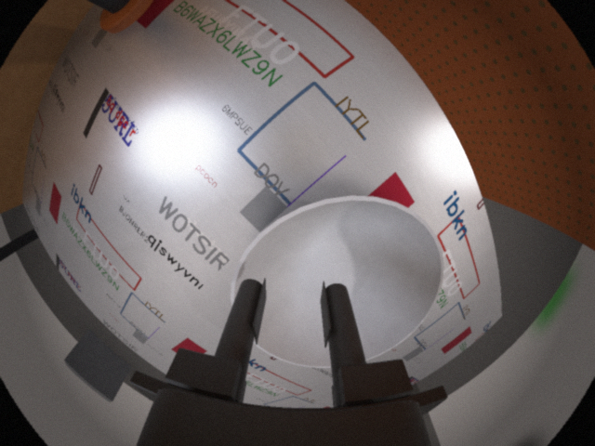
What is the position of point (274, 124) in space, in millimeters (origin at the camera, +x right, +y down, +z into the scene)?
(-20, -85, 166)

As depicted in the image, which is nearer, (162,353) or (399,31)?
(162,353)

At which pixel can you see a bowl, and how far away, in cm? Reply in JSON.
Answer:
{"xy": [353, 255], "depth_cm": 20.4}

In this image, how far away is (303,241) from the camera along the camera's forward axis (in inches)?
7.68

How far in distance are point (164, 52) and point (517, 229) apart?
215.7 centimetres

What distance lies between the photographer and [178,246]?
0.671 feet

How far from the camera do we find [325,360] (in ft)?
0.638

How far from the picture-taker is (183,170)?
0.581 feet

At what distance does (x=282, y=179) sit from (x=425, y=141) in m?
0.147

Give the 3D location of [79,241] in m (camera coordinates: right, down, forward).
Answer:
(-0.355, 0.030, 0.204)

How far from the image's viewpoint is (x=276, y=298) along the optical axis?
205 mm

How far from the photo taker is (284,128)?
0.167 metres

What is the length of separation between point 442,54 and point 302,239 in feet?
1.845

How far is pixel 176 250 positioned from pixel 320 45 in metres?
0.256

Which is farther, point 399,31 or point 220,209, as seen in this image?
point 399,31

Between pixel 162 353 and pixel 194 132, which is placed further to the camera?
pixel 162 353

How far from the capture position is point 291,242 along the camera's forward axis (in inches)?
7.38

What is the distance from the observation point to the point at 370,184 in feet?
0.603
